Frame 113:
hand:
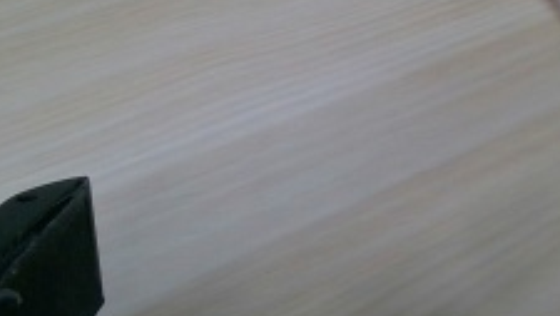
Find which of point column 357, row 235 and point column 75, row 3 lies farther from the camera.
Point column 75, row 3 is more distant.
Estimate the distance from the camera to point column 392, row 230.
It's 0.131 metres away.
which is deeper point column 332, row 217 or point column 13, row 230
Point column 332, row 217 sits farther back.
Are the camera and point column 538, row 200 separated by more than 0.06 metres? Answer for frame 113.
yep
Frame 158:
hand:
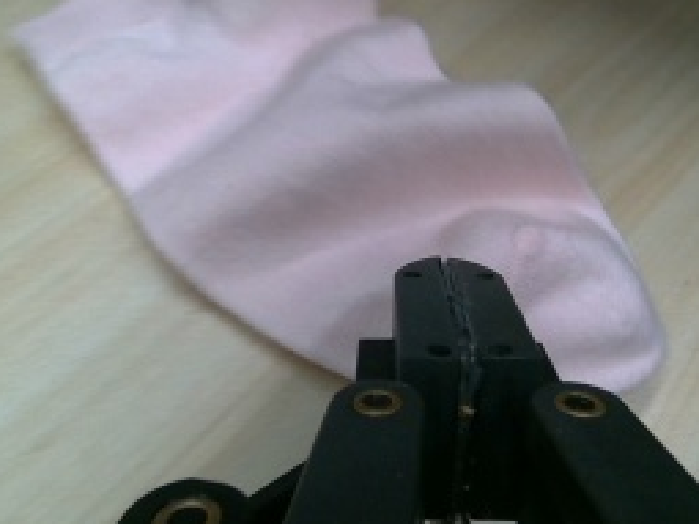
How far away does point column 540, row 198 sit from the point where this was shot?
0.132 metres.
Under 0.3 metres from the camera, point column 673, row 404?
yep
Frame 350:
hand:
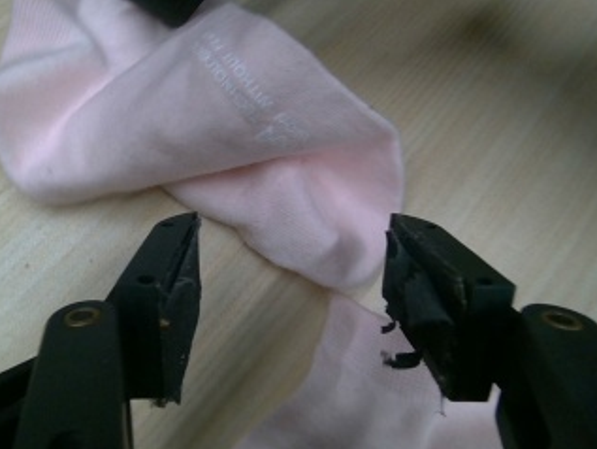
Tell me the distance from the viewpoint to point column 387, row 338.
Close to 0.122 metres.
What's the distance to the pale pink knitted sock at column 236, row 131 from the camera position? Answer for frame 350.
Around 0.102 metres.
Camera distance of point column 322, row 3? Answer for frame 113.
Approximately 0.161 metres.
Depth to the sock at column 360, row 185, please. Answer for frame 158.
Approximately 0.131 metres.
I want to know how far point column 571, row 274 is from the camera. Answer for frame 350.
About 0.150 metres.
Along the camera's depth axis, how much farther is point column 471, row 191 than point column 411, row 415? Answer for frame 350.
Around 0.033 metres, I think.
